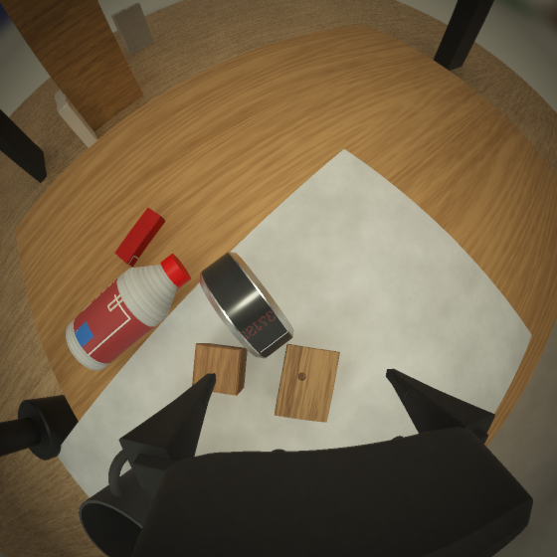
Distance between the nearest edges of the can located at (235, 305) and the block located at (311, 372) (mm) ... 4
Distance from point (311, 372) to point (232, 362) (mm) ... 65
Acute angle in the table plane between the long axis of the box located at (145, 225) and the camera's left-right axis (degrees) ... 57
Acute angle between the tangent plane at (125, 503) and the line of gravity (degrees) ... 0
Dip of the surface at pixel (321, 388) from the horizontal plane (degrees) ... 0
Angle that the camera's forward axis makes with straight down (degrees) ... 14
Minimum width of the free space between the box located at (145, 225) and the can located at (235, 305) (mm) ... 101
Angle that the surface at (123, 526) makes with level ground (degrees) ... 90
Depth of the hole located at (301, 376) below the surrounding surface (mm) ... 4
